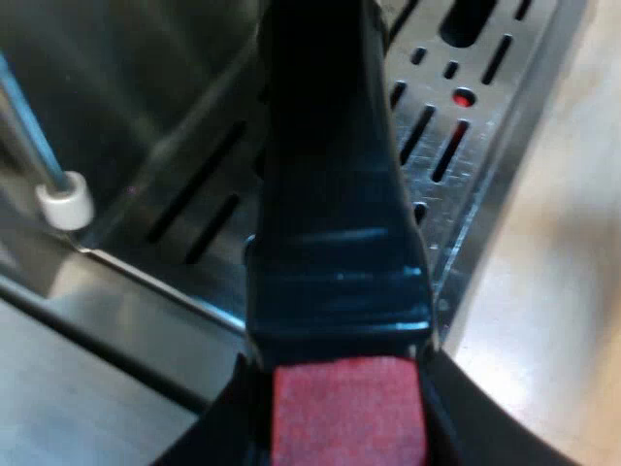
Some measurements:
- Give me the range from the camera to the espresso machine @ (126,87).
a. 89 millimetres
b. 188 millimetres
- b
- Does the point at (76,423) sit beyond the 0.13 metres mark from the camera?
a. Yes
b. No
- a
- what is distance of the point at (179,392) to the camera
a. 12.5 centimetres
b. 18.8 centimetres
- b
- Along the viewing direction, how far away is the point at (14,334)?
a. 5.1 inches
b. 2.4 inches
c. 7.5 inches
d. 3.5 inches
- c
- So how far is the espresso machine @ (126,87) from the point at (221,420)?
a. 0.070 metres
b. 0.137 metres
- b
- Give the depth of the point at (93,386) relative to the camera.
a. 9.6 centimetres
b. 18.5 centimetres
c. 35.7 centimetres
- b
